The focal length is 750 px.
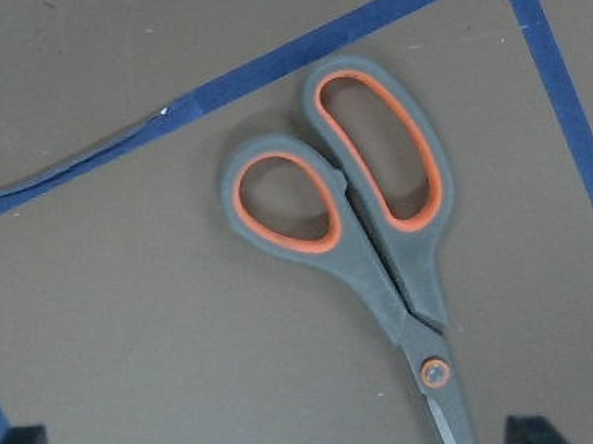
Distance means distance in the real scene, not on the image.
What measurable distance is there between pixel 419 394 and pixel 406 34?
13.4cm

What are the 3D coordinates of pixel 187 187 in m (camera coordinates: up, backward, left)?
(0.012, -0.265, 0.039)

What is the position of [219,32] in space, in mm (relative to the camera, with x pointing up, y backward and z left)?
(66, -256, 26)

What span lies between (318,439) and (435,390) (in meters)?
0.048

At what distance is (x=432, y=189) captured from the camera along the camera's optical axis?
0.275 meters

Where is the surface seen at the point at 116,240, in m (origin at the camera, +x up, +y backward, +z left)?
(-0.007, -0.265, 0.064)

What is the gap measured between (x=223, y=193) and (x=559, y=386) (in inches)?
5.85

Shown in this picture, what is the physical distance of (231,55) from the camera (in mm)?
258

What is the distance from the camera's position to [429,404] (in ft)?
0.946

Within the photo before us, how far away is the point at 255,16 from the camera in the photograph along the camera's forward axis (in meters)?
0.257

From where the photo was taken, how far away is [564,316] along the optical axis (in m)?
0.295

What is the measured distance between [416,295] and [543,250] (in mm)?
52

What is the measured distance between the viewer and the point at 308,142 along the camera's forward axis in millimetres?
269

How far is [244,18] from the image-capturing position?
0.840 feet

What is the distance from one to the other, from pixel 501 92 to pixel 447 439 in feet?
0.425

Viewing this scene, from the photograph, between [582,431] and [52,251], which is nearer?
[52,251]

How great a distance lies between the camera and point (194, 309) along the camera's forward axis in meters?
0.274

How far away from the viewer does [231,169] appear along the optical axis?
0.261 m

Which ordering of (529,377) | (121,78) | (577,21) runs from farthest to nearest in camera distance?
1. (529,377)
2. (577,21)
3. (121,78)

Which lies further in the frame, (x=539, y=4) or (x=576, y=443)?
(x=576, y=443)

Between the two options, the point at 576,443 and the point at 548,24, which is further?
the point at 576,443

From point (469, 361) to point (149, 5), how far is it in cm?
17.6

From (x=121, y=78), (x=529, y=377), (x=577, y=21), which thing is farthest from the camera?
(x=529, y=377)
